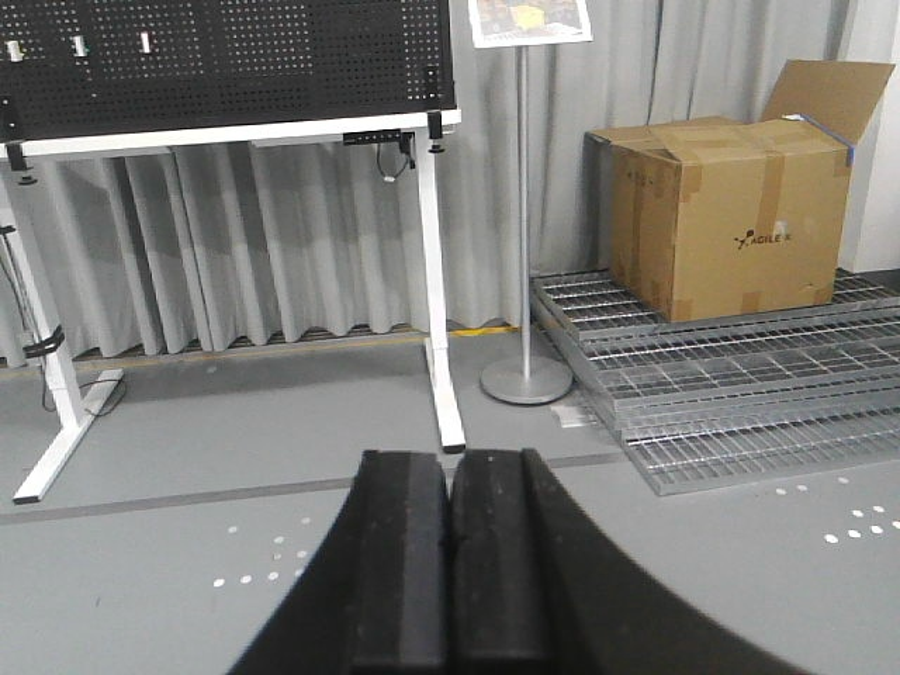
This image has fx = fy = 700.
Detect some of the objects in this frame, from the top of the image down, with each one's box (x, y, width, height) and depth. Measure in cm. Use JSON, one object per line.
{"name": "black perforated panel", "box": [0, 0, 456, 141], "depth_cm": 141.9}
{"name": "gray curtain", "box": [32, 0, 817, 356], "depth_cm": 226.4}
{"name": "metal sign stand", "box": [481, 45, 91, 360], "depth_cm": 207.7}
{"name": "brown cardboard box", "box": [592, 60, 301, 261], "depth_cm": 184.1}
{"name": "white desk frame", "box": [0, 112, 465, 391], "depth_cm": 196.0}
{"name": "metal wire rack", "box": [534, 271, 366, 224], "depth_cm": 175.1}

